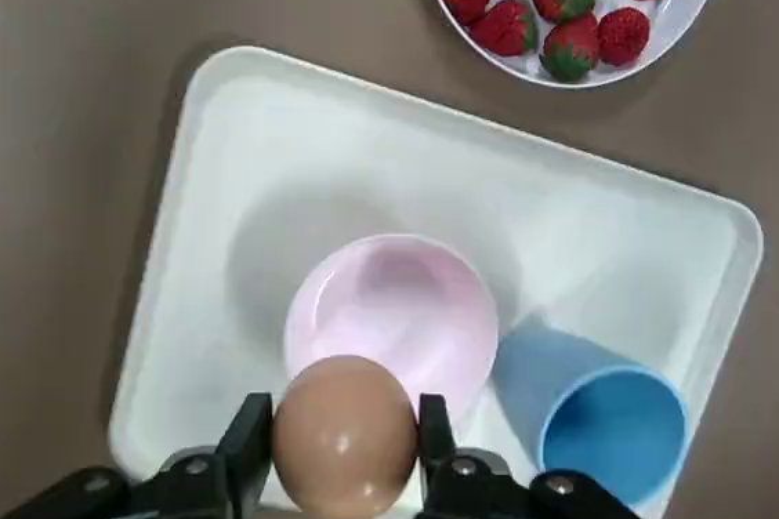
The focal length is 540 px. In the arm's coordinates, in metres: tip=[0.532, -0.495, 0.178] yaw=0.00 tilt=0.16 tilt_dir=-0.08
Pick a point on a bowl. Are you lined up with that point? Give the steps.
Bowl: pixel (394, 309)
Where the gripper would land: (348, 428)
Error right in the image ≈ 0.042 m
Error up in the image ≈ -0.006 m, ignoring height (the point only appears above the landing spot because of the viewpoint)
Image right, in the arm's axes = (cos(yaw), sin(yaw)) = (cos(0.00), sin(0.00)) = (1.000, 0.000)
Image up, in the arm's axes = (-sin(yaw), cos(yaw)) = (0.000, 1.000)
Move = error right × image right + error up × image up = 0.042 × (1.000, 0.000) + (-0.006) × (0.000, 1.000) = (0.042, -0.006) m
Goal = tip + move = (0.532, -0.495) + (0.042, -0.006) = (0.574, -0.501) m
Length of the move = √(0.042² + (-0.006)²) = 0.042 m
Lined up (within 0.02 m)? 0.042 ≥ 0.02, so no
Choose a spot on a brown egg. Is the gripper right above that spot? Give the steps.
Brown egg: pixel (344, 439)
Where the gripper would land: (348, 428)
Error right in the image ≈ -0.003 m
Error up in the image ≈ 0.010 m, ignoring height (the point only appears below the landing spot because of the viewpoint)
Image right, in the arm's axes = (cos(yaw), sin(yaw)) = (cos(0.00), sin(0.00)) = (1.000, 0.000)
Image up, in the arm's axes = (-sin(yaw), cos(yaw)) = (0.000, 1.000)
Move = error right × image right + error up × image up = -0.003 × (1.000, 0.000) + 0.010 × (0.000, 1.000) = (-0.003, 0.010) m
Goal = tip + move = (0.532, -0.495) + (-0.003, 0.010) = (0.529, -0.485) m
Length of the move = √((-0.003)² + 0.010²) = 0.010 m
Lined up (within 0.02 m)? 0.010 < 0.02, so yes
